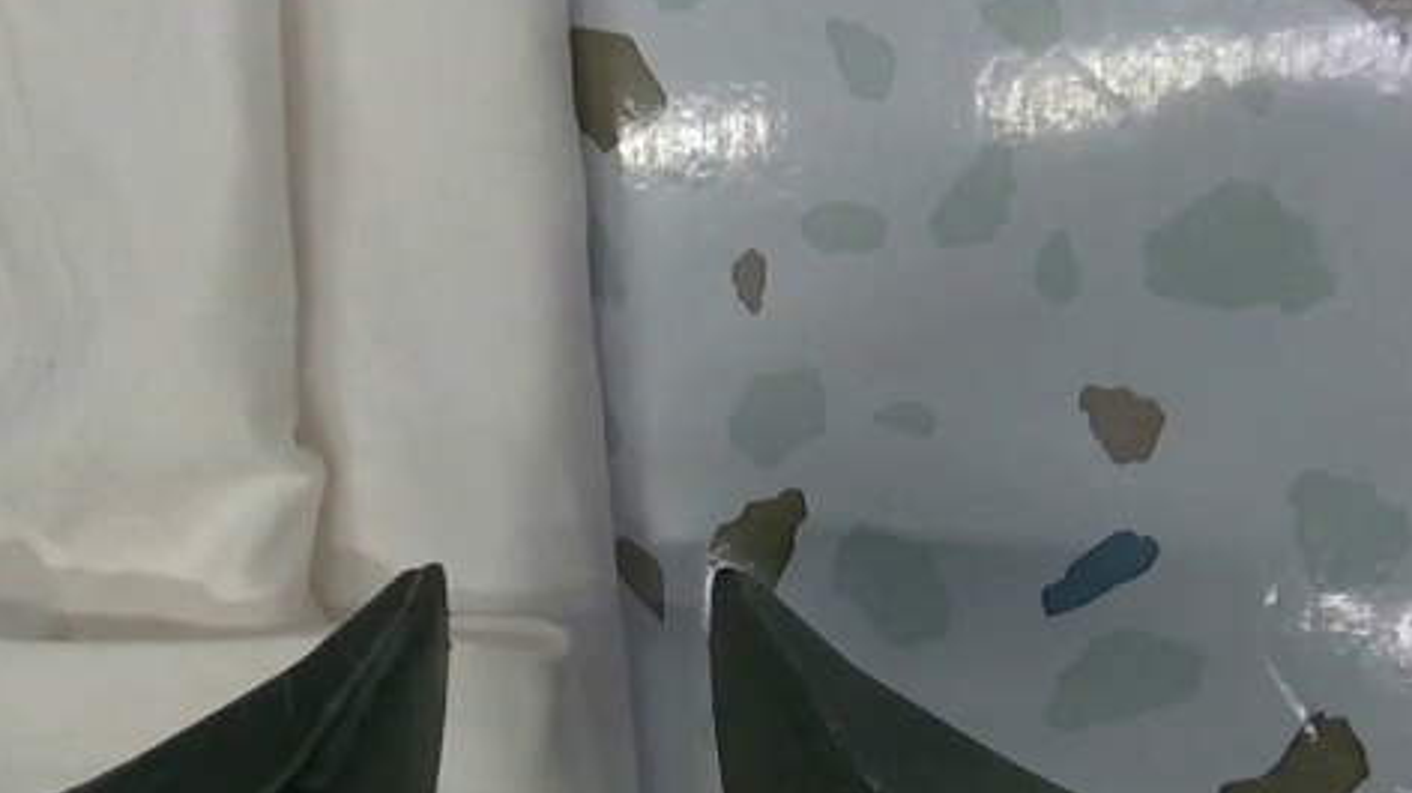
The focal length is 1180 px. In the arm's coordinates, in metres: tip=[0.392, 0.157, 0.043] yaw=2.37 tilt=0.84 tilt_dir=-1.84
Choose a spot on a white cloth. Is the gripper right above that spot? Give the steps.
White cloth: at (94, 184)
Going straight down, the gripper lands at: (678, 547)
Offset right in the picture ≈ -0.109 m
Offset up in the picture ≈ 0.056 m
Picture right, in the arm's axes = (cos(yaw), sin(yaw)) = (cos(2.37), sin(2.37)) = (-0.717, 0.697)
Picture up, in the arm's axes = (-sin(yaw), cos(yaw)) = (-0.697, -0.717)
Move = offset right × picture right + offset up × picture up = -0.109 × (-0.717, 0.697) + 0.056 × (-0.697, -0.717) = (0.039, -0.116) m
Target = tip + move = (0.392, 0.157) + (0.039, -0.116) = (0.431, 0.041) m
Length of the move = √(0.039² + (-0.116)²) = 0.122 m
Lined up (within 0.02 m)? 0.122 ≥ 0.02, so no
